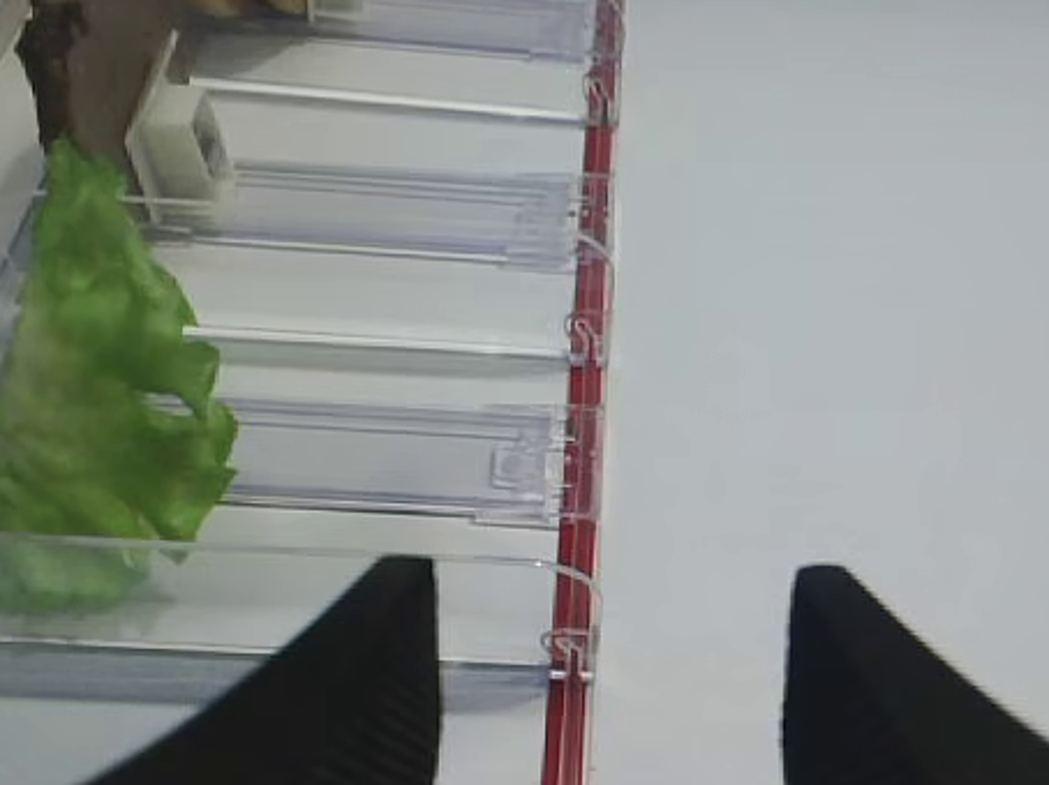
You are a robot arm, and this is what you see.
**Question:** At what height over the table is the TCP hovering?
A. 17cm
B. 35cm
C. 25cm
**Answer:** A

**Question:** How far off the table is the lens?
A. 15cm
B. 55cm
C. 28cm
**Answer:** C

